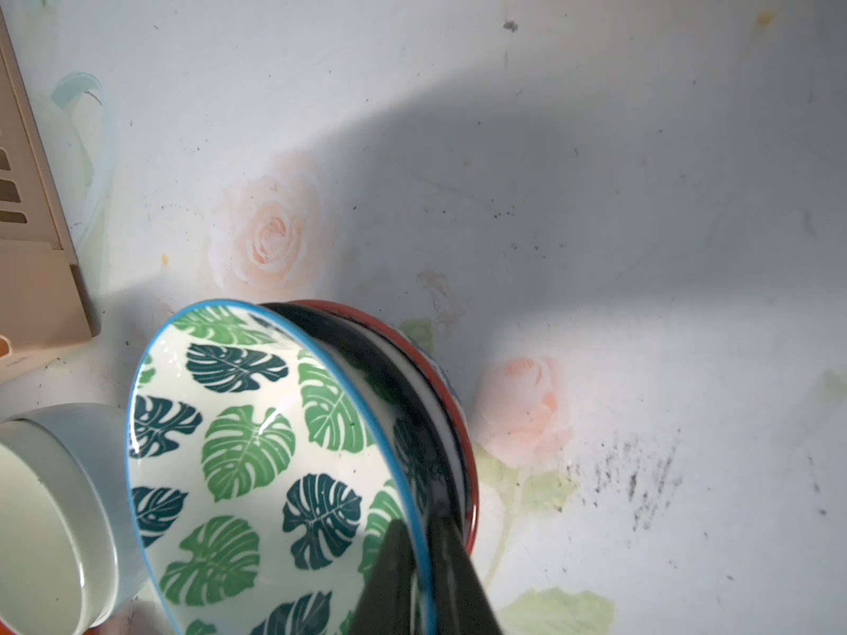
Is my end effector aligned on the round leaf-patterned ceramic bowl near (274, 477) inside 0.03 m? True or false?
false
How far away along the pointing direction is the round leaf-patterned ceramic bowl near (274, 477) from the gripper fingertips (metres)?
0.046
